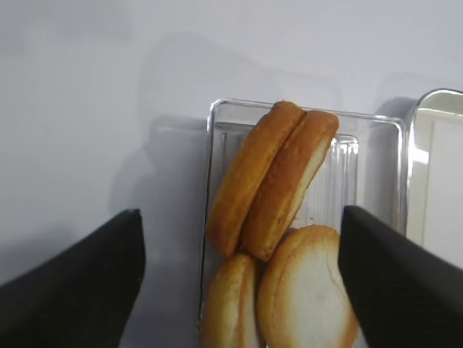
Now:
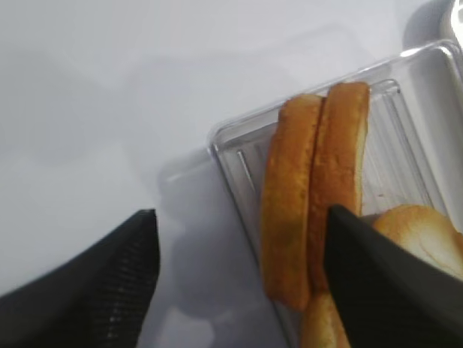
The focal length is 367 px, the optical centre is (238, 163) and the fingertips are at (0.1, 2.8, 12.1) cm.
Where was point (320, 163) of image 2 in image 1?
[288, 147]
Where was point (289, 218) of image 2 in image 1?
[253, 170]
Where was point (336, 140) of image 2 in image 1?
[304, 139]
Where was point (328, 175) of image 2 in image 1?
[289, 157]
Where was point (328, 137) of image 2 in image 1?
[299, 135]
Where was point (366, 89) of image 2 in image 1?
[337, 119]
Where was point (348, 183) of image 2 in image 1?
[300, 168]
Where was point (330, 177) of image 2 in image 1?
[290, 158]
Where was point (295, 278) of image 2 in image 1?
[234, 219]
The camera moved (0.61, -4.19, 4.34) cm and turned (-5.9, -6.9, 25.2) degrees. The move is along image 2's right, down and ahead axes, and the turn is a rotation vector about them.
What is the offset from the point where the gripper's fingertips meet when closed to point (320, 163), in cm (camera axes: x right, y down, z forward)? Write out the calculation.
In image 1: (288, 147)
Lens distortion: small
Corrected for the turn = (288, 147) rotated by (5.9, 6.9, -25.2) degrees = (313, 79)
Disparity in y = 79 - 163 = -84 px
Pixels from centre = 79 - 163 = -84 px
Depth = (focal length * move down - pixels from centre * move ahead) / disparity = (367 * (-4.19) - (-84) * 4.34) / (-84) = (-1537.73 - (-364.56)) / (-84) = -1173.17 / (-84) = 14.0 cm
Right of the camera = (x - centre x) * depth / focal length = (320 - 238) * 14.0 / 367 = 3.1 cm
Down from the camera = (y - centre y) * depth / focal length = (163 - 163) * 14.0 / 367 = 0.0 cm
Offset = (right, down, depth) - fingertips = (3.1, 0.0, 14.0) - (0.1, 2.8, 12.1) = (3.0, -2.8, 1.9) cm
Would the fingertips close on that exact spot? no
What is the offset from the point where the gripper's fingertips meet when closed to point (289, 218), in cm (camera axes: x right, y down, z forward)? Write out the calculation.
In image 1: (253, 170)
Lens distortion: small
Corrected for the turn = (253, 170) rotated by (5.9, 6.9, -25.2) degrees = (290, 116)
Disparity in y = 116 - 218 = -102 px
Pixels from centre = 116 - 163 = -47 px
Depth = (focal length * move down - pixels from centre * move ahead) / disparity = (367 * (-4.19) - (-47) * 4.34) / (-102) = (-1537.73 - (-203.98)) / (-102) = -1333.75 / (-102) = 13.1 cm
Right of the camera = (x - centre x) * depth / focal length = (289 - 238) * 13.1 / 367 = 1.8 cm
Down from the camera = (y - centre y) * depth / focal length = (218 - 163) * 13.1 / 367 = 2.0 cm
Offset = (right, down, depth) - fingertips = (1.8, 2.0, 13.1) - (0.1, 2.8, 12.1) = (1.7, -0.8, 1.0) cm
Would the fingertips close on that exact spot? maybe
